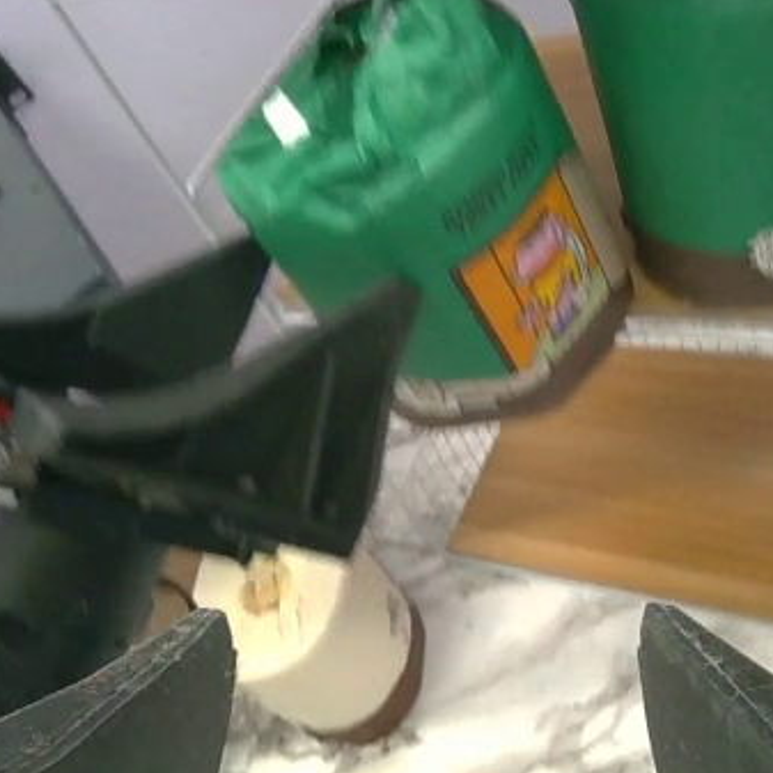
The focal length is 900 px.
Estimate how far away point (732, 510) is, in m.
0.557
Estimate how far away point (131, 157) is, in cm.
63.7
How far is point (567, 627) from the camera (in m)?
0.570
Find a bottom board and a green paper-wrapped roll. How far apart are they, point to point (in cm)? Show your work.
Bottom board: pixel (746, 485), depth ~ 56.3 cm
Green paper-wrapped roll: pixel (409, 152), depth ~ 25.1 cm
Gap in the image plane ~ 20.8 cm
Depth gap = 56.3 - 25.1 = 31.2 cm
Straight-line distance = sqrt(gap in the image plane**2 + depth gap**2) = sqrt(20.8**2 + 31.2**2) = 37.5 cm
